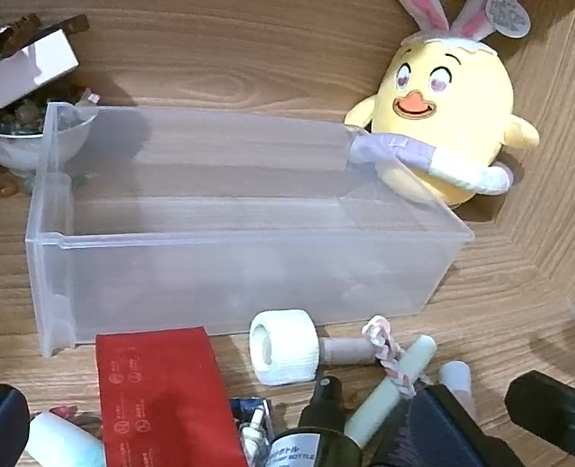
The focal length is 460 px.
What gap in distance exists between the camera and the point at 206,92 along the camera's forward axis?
44.0 centimetres

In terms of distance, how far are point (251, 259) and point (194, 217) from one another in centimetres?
13.8

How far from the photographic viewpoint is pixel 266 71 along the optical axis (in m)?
0.454

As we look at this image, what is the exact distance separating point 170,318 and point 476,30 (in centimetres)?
41.0

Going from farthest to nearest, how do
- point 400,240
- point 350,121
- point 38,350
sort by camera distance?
point 350,121
point 400,240
point 38,350

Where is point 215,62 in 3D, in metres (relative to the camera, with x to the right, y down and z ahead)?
(-0.066, -0.169, 0.427)

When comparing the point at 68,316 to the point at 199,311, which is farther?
the point at 199,311

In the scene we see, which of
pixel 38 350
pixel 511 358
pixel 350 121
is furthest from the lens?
pixel 350 121

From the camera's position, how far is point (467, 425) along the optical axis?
87 millimetres

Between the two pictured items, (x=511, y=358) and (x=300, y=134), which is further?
(x=300, y=134)

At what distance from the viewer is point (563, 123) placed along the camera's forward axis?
0.397 m

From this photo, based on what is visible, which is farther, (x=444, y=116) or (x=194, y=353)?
(x=444, y=116)

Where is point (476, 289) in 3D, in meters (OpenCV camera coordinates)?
(0.164, 0.046, 0.371)

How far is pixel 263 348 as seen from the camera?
0.238 meters

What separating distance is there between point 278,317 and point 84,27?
1.006ft

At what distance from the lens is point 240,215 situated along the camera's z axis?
36.7 centimetres

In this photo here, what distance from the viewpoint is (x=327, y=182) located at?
1.363ft

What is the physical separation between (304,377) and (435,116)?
284mm

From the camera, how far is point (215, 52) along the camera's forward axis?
1.382ft

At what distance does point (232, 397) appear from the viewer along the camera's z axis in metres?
0.226

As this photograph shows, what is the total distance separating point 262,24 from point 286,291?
0.968 ft

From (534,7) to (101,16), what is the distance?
44.2 cm

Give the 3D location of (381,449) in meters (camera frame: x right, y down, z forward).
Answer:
(0.047, 0.101, 0.198)
